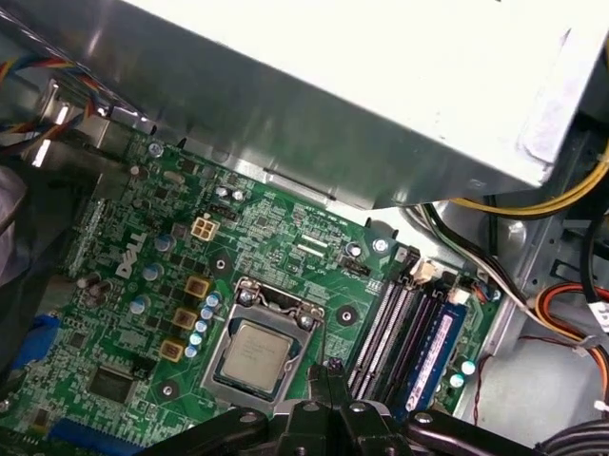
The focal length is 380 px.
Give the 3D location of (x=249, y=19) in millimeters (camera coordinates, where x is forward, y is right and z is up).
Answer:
(65, -10, 37)

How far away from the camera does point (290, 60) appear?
0.215 ft

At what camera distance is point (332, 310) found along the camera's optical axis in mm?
211

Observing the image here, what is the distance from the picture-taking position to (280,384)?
20.5cm

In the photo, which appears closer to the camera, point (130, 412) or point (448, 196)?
point (448, 196)

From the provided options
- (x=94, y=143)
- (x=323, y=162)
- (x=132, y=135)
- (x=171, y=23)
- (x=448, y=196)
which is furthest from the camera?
(x=132, y=135)

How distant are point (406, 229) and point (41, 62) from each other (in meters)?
0.19

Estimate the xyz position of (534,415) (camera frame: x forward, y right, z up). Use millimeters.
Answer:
(234, 144, -115)

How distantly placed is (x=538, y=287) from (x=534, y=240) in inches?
1.10

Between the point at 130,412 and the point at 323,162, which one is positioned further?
the point at 130,412

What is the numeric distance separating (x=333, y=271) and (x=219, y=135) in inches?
3.75

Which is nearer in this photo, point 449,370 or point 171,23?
point 171,23

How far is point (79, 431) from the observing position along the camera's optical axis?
7.80 inches

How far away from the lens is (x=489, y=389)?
230 mm

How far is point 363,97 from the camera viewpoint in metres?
0.07

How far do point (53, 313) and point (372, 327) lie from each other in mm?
172

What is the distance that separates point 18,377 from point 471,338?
0.25 m

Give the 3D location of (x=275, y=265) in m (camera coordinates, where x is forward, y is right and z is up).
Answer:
(0.209, -0.016, -0.018)

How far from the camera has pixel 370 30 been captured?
0.07m

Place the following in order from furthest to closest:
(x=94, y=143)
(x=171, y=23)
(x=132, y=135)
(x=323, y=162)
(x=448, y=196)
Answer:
1. (x=132, y=135)
2. (x=94, y=143)
3. (x=323, y=162)
4. (x=448, y=196)
5. (x=171, y=23)

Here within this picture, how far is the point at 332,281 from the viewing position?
0.21 m

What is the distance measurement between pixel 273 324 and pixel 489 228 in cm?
14.0

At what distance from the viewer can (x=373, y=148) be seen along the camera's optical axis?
89mm
